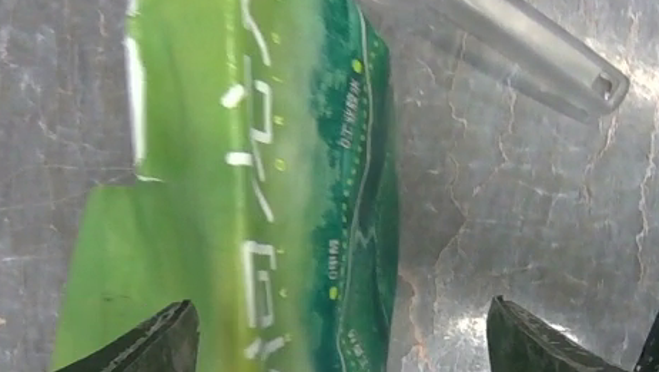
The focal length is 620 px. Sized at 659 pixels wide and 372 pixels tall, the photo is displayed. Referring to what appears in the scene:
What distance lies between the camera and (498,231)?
0.355 metres

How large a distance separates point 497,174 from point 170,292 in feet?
0.772

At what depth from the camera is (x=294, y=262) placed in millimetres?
185

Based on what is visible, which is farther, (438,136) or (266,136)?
(438,136)

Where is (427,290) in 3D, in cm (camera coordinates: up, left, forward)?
(-6.2, -5.8, 35.9)

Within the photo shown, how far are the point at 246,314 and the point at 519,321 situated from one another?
0.067 metres

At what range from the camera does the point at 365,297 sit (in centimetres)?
24.8

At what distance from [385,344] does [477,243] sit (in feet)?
0.342

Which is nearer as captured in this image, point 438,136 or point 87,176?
point 438,136

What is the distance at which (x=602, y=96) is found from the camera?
0.335 meters

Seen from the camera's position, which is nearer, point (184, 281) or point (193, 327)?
point (193, 327)

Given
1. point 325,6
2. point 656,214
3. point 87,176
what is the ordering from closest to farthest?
point 325,6
point 656,214
point 87,176

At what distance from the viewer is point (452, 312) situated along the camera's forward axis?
0.358 meters

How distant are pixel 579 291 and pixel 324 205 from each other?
0.689ft

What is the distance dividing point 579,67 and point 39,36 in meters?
0.316

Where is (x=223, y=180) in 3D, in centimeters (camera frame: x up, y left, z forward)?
(0.1, 2.7, 16.0)

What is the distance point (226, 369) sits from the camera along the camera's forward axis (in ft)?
0.500

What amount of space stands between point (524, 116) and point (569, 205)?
0.058 meters

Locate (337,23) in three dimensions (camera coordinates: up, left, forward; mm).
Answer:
(58, -3, 227)

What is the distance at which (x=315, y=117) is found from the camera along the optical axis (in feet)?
0.681

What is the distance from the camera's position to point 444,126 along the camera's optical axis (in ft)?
1.178

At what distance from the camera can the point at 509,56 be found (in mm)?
354

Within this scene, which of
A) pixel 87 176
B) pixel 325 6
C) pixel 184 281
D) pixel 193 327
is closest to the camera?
pixel 193 327
